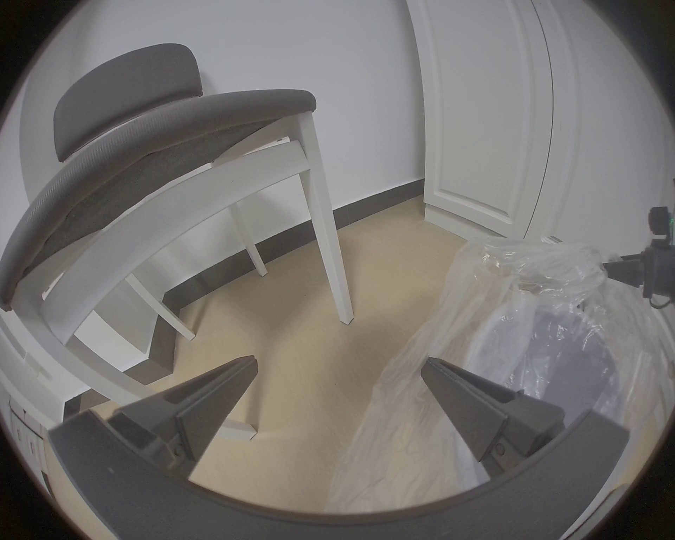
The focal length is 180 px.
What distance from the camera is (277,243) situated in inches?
26.00

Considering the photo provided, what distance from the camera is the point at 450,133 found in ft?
1.414

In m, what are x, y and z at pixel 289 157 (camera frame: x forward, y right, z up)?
(0.181, -0.055, 0.126)

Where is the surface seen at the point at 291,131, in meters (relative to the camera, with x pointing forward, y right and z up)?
(0.182, -0.056, 0.166)

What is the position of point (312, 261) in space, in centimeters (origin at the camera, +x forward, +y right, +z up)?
(63.7, -9.2, 3.0)

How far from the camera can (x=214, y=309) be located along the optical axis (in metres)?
0.537

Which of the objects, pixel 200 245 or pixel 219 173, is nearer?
pixel 219 173

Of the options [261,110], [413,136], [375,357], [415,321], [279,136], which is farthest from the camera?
[413,136]

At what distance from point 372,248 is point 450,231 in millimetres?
327

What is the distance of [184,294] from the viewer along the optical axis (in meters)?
0.549

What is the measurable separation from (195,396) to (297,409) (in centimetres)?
33.8

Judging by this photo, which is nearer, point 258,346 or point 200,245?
point 258,346

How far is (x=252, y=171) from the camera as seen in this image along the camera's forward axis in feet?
0.508

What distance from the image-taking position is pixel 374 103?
0.557m

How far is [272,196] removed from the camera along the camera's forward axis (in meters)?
0.575

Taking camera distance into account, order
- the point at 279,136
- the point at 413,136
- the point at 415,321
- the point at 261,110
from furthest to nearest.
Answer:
the point at 413,136, the point at 415,321, the point at 279,136, the point at 261,110

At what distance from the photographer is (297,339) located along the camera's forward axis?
0.421m

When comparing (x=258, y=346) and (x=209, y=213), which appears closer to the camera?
(x=209, y=213)

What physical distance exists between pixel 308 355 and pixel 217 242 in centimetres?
47.2

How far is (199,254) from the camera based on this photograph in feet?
1.730

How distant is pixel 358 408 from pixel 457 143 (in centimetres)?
74.2

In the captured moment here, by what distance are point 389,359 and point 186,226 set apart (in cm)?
39.5

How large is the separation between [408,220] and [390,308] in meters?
0.466
